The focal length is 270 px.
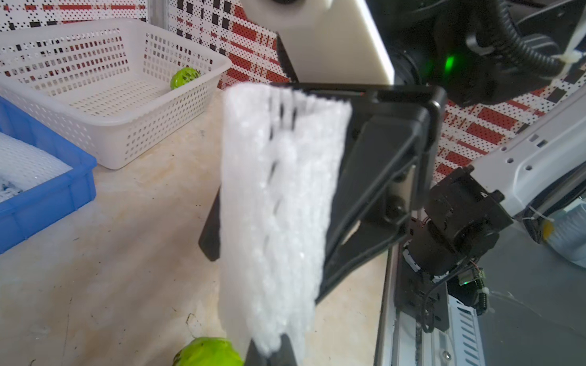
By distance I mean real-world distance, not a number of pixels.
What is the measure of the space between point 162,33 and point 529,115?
30.27 inches

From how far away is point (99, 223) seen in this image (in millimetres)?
312

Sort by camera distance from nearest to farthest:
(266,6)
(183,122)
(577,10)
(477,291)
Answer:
(266,6), (577,10), (477,291), (183,122)

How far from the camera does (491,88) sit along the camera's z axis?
0.205m

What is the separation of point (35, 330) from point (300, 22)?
319mm

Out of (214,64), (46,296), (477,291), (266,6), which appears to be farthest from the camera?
(214,64)

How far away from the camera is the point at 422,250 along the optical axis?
0.406 meters

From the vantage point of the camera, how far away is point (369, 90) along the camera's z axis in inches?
5.26

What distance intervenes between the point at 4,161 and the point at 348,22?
391 mm

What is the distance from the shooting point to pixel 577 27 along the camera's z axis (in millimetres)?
202

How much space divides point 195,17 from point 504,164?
2.423ft

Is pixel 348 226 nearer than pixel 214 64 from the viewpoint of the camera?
Yes

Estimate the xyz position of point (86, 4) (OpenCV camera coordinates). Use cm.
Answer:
(-45.6, -36.6, 56.8)

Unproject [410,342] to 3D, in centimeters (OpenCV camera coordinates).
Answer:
(14.4, 18.7, 33.9)

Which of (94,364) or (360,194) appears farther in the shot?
(94,364)

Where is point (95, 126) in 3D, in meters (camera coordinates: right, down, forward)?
(-0.240, -0.063, 0.306)

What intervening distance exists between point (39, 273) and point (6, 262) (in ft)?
0.113

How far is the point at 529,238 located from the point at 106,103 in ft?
2.954

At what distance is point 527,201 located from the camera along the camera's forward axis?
324 mm

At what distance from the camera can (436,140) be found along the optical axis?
126 millimetres

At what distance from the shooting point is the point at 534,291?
0.484 metres

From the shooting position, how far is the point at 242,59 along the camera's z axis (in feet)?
2.354

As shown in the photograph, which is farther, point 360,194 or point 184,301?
point 184,301
